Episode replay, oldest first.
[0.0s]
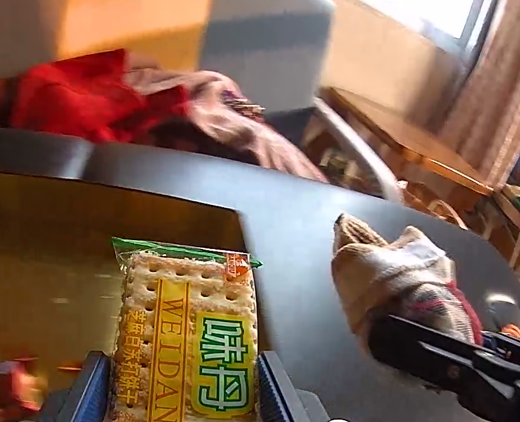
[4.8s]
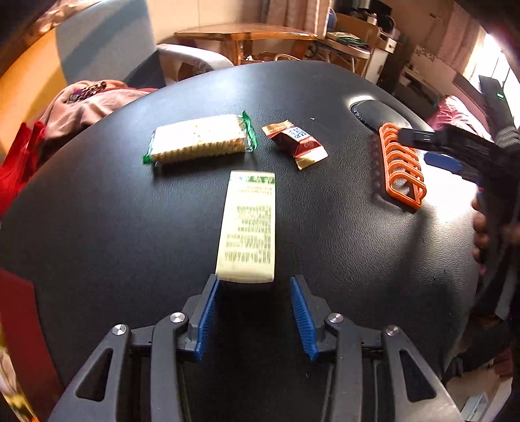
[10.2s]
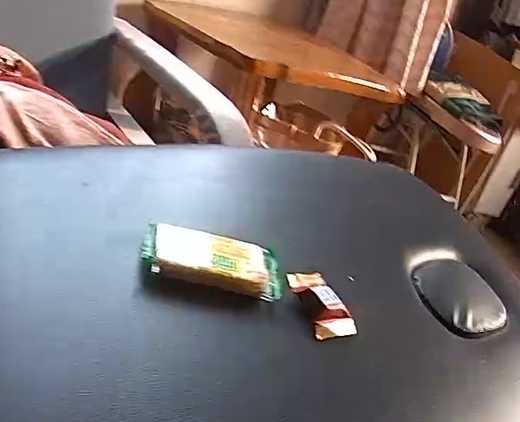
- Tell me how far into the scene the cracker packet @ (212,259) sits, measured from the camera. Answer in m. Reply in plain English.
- Somewhere near 0.353 m.
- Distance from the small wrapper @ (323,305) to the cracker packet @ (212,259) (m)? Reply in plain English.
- Around 0.093 m.
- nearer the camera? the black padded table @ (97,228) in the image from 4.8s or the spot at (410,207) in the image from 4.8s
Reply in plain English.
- It looks like the black padded table @ (97,228) in the image from 4.8s is nearer.
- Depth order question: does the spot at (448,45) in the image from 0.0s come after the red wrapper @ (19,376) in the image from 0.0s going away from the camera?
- Yep
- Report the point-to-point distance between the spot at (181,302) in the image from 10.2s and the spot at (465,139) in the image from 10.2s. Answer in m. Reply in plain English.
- ~1.543 m
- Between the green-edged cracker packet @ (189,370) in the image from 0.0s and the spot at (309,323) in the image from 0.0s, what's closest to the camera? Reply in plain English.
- The green-edged cracker packet @ (189,370) in the image from 0.0s, I think.
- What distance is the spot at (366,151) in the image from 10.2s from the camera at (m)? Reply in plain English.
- 1.025 m, roughly.
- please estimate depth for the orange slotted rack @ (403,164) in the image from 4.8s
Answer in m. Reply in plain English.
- 0.171 m or so.
